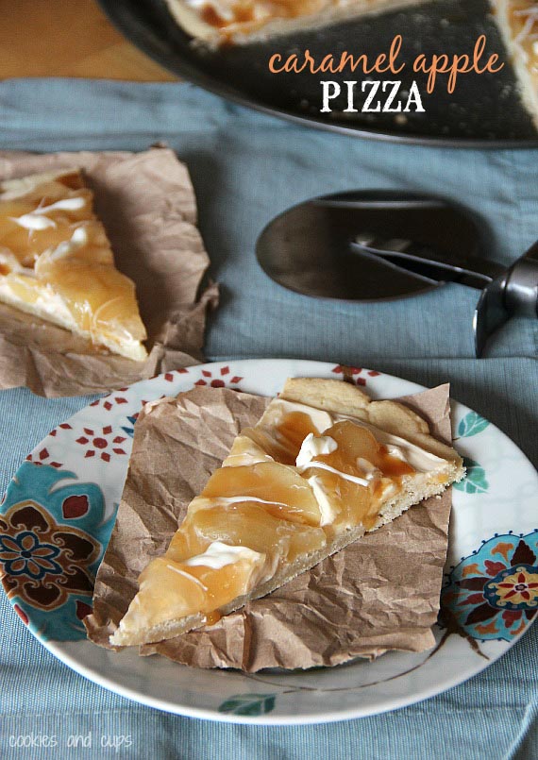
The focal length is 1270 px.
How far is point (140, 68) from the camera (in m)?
0.798
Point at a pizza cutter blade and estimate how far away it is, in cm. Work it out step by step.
Position in the image: (351, 218)
Edges: (257, 254), (478, 231)
Size in pixels = √((478 - 257)² + (254 - 231)²) = 222 px
True size ≈ 11.0 cm
Depth = focal length × true size / size in pixels = 1270 × 11.0 / 222 = 62.9 cm
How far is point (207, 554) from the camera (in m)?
0.449
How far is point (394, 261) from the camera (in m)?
0.614
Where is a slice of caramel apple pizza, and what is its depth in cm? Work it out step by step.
Position in the image: (289, 503)
Edges: (110, 636), (413, 413)
Size in pixels = √((413 - 110)² + (636 - 413)²) = 376 px
True size ≈ 13.9 cm
Depth = focal length × true size / size in pixels = 1270 × 13.9 / 376 = 46.9 cm
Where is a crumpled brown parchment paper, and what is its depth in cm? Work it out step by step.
Position in the image: (309, 603)
Edges: (122, 498), (436, 609)
Size in pixels = √((436 - 122)² + (609 - 498)²) = 333 px
True size ≈ 12.0 cm
Depth = focal length × true size / size in pixels = 1270 × 12.0 / 333 = 45.8 cm
